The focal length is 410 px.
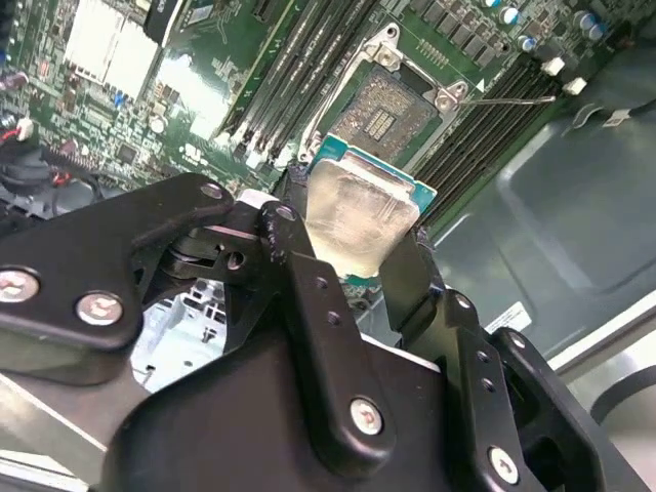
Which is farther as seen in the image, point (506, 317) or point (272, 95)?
point (272, 95)

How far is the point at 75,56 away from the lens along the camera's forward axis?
0.777ft

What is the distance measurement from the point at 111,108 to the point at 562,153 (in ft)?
0.94

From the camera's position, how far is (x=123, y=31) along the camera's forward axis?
0.747 ft

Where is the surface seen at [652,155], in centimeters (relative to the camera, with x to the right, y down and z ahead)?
(15.8, -4.3, 19.5)

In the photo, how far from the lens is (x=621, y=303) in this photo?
165 millimetres

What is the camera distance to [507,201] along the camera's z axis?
26.8 centimetres

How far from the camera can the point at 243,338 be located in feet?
0.32

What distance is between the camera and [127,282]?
68mm

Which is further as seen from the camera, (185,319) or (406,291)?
(185,319)

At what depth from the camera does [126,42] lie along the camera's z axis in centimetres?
23.0

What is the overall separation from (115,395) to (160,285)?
3.9 cm

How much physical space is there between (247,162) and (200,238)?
17.3cm

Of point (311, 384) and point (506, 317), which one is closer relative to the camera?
point (311, 384)

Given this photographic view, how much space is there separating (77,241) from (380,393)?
0.06 meters

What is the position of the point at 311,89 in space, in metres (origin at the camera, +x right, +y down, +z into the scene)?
(-0.009, -0.096, 0.252)

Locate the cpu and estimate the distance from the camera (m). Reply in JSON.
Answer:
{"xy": [359, 210], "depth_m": 0.144}

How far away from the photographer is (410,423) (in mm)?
74
